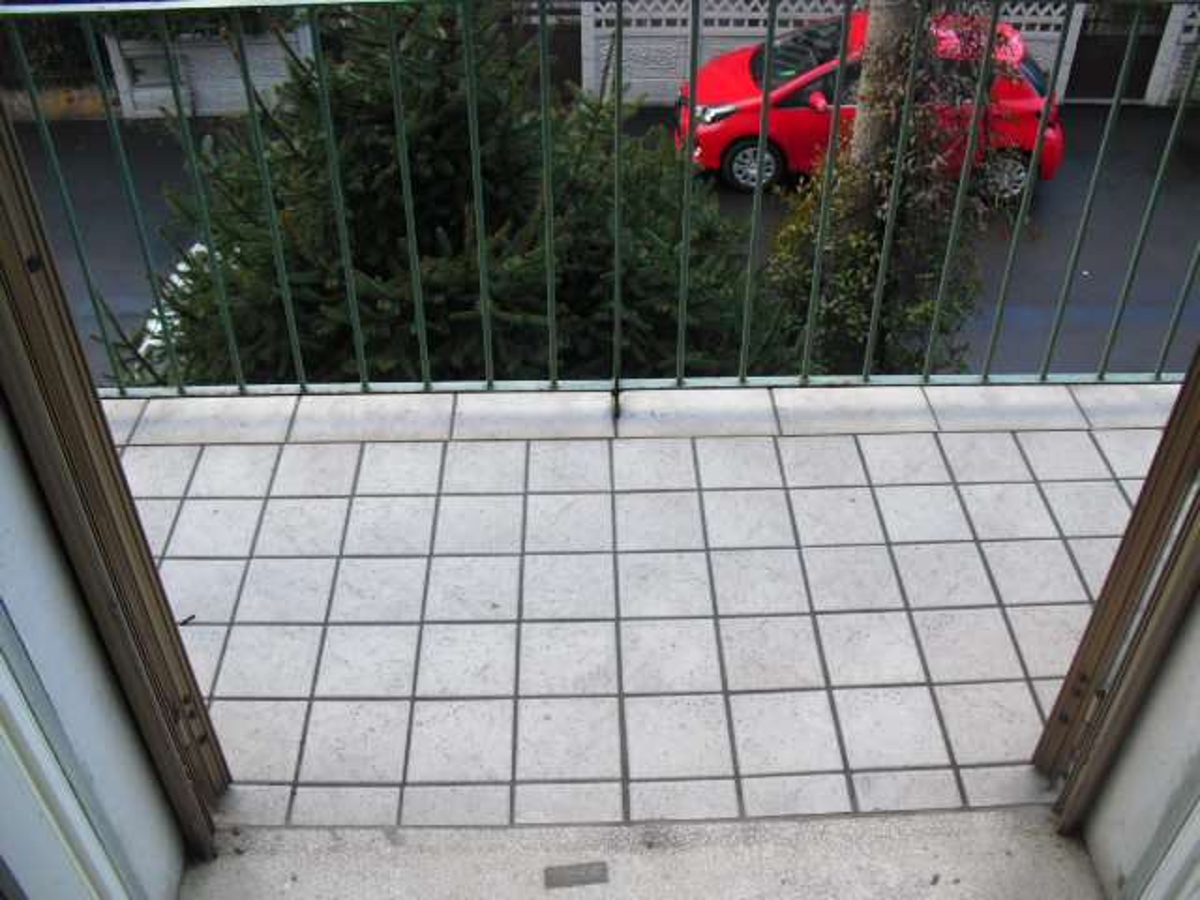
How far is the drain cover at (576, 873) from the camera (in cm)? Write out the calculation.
Edges: (543, 878), (608, 871)
Actual size ≈ 9.5 cm
Apparent size = √((608 − 543)² + (878 − 871)²) = 65 px
Focal length ≈ 1250 px
Distance = focal length × actual size / apparent size = 1250 × 9.5 / 65 = 182.7 cm
